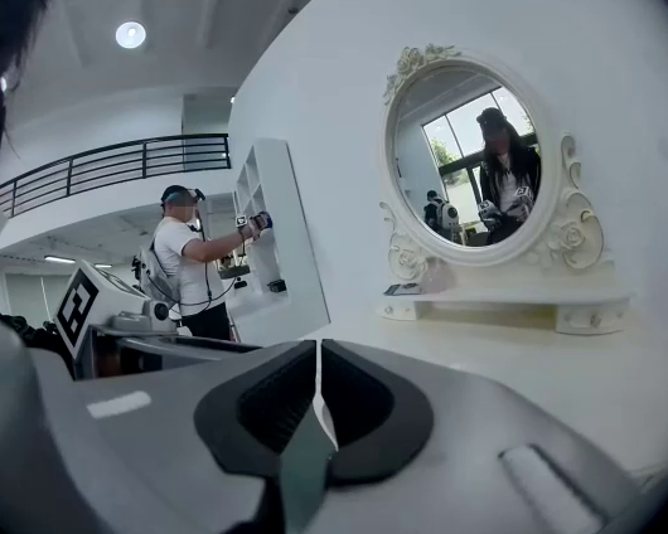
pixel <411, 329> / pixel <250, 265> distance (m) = 1.74
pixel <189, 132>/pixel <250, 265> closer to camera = pixel <250, 265>
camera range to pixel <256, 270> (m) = 1.69
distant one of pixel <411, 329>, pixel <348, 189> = pixel <348, 189>
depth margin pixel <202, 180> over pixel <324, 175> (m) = 1.67
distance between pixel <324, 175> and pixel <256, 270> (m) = 1.13
